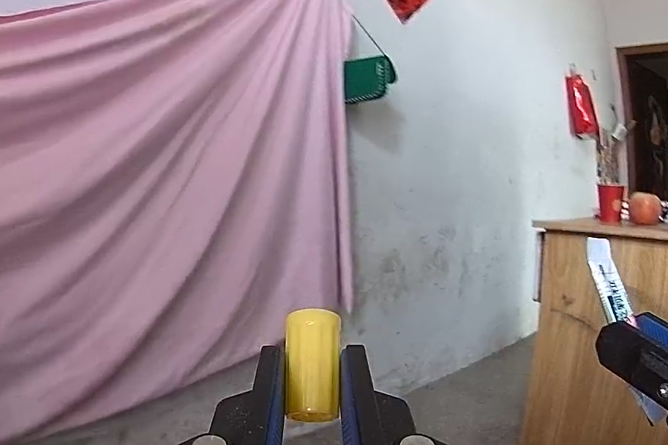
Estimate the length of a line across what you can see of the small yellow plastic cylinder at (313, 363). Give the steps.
True size: about 3.0 cm
Endpoints: (313, 308), (313, 422)
Apparent size = 422 - 308 = 114 px
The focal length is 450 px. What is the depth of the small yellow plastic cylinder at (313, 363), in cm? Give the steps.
Depth = focal length * true size / apparent size = 450 * 3.0 / 114 = 11.8 cm
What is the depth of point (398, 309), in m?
1.556
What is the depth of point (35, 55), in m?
0.787
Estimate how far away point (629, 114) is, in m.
2.984
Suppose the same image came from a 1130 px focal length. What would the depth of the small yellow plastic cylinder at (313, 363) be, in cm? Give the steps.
Depth = focal length * true size / apparent size = 1130 * 3.0 / 114 = 29.7 cm
